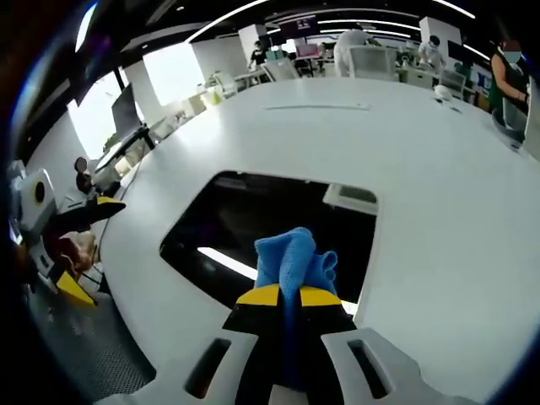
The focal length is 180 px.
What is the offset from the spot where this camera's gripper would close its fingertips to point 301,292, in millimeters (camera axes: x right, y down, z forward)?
(0, -7, -35)

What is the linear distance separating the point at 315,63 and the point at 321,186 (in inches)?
123.61

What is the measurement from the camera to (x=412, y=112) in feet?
1.030

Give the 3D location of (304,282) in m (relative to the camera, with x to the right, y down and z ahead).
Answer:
(0.014, 0.048, 0.106)

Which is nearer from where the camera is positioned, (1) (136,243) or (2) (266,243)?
(2) (266,243)

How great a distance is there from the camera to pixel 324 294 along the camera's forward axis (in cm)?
9.0

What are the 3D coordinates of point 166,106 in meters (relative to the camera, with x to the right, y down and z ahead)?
(-3.105, -2.699, 3.492)

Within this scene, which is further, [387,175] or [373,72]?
[373,72]

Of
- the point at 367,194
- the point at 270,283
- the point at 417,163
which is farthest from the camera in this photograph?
the point at 417,163

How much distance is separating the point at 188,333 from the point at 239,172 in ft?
0.701

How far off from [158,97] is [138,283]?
5292mm

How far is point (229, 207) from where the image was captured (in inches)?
8.03

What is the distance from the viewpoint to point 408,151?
21.2cm

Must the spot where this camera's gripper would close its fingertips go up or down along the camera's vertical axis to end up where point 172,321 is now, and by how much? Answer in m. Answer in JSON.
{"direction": "down", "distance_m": 0.057}

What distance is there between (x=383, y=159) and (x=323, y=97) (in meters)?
0.362

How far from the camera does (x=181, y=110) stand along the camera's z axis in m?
3.845

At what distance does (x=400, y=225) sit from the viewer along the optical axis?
0.468 ft

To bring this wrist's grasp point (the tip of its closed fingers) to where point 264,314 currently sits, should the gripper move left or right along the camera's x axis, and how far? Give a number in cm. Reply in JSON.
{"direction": "left", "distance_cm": 1.9}

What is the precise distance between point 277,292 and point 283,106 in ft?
1.601

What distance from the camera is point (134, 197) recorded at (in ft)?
1.036

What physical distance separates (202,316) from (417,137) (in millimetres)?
400

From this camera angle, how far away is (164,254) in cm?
17.6

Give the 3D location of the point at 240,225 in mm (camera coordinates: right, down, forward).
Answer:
(-43, 20, 182)

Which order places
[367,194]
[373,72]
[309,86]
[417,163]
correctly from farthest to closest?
[373,72]
[309,86]
[417,163]
[367,194]

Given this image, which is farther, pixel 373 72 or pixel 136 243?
pixel 373 72

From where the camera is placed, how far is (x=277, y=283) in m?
0.115

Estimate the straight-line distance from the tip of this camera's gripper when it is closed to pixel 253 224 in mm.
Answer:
74
